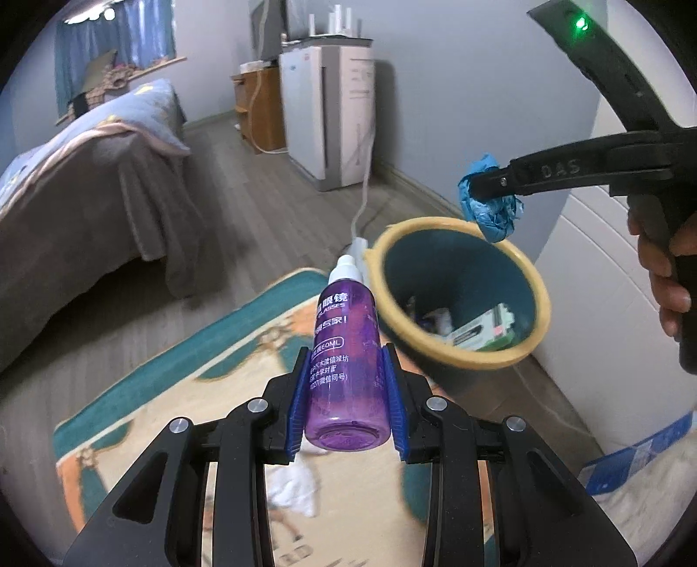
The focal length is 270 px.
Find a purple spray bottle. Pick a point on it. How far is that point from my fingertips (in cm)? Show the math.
Where the fingertips would meet: pixel (348, 358), depth ≈ 13.1 cm
Purple spray bottle: pixel (346, 362), depth ≈ 9.8 cm
Ahead = object depth - fingertip depth = 9.8 - 13.1 = -3.3 cm
Right of the fingertips ≈ -0.1 cm
Down from the fingertips ≈ -0.7 cm
Straight-line distance = sqrt(ahead^2 + right^2 + down^2) = sqrt((-3.3)^2 + (-0.1)^2 + (-0.7)^2) = 3.4 cm
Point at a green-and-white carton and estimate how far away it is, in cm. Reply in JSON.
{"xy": [484, 332], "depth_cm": 38.7}
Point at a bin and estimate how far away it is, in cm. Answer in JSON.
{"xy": [458, 301], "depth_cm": 49.9}
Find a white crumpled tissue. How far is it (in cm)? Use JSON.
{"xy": [292, 489], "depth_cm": 18.5}
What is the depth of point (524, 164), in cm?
9.3
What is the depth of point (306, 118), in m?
0.82
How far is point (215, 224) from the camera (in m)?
0.85
